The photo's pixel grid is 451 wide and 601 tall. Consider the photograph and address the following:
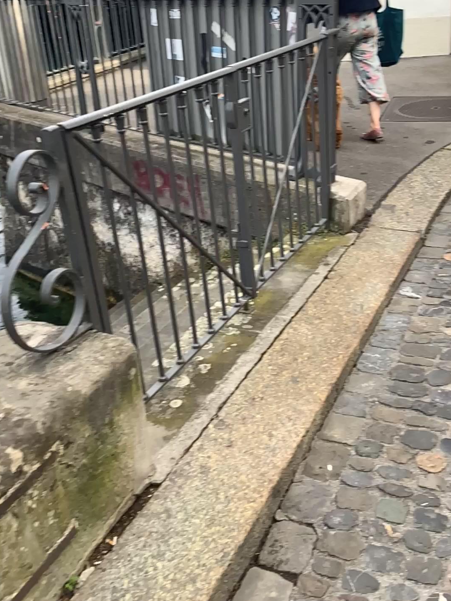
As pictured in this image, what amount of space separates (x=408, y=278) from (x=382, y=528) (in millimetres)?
1527

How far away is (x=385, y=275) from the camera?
3139mm

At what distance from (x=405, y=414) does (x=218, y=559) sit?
862 millimetres

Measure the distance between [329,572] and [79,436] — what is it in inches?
29.0

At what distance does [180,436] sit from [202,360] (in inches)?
18.4

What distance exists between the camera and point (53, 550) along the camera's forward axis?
67.5 inches

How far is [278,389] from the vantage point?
7.91 feet

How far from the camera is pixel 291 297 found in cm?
295

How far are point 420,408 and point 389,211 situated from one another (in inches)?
69.1

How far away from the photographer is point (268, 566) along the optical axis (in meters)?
1.83

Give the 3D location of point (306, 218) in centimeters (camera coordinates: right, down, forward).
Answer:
(46, -47, 381)

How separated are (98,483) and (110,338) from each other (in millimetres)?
390

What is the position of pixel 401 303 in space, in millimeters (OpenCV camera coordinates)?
(774, 13, 2970)

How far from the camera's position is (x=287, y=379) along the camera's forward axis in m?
2.46

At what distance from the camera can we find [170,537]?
6.07ft

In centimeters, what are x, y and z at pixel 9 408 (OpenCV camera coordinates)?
(-52, 26, 164)

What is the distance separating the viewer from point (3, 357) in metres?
1.83

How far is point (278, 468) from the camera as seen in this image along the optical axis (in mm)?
2061
